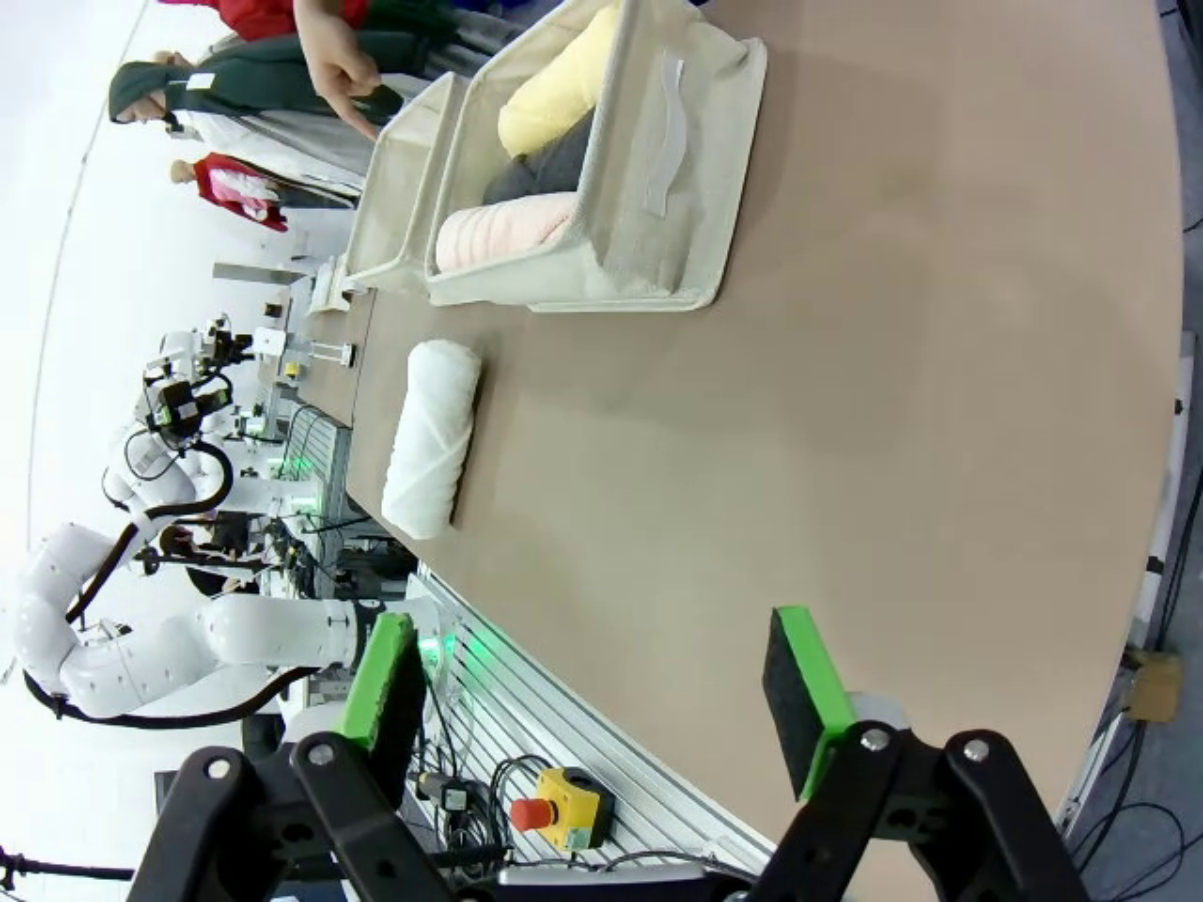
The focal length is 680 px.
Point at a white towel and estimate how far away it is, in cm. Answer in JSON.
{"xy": [433, 436], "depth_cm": 71.0}
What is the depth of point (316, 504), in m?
2.148
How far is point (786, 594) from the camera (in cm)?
37.7
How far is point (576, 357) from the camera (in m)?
0.592
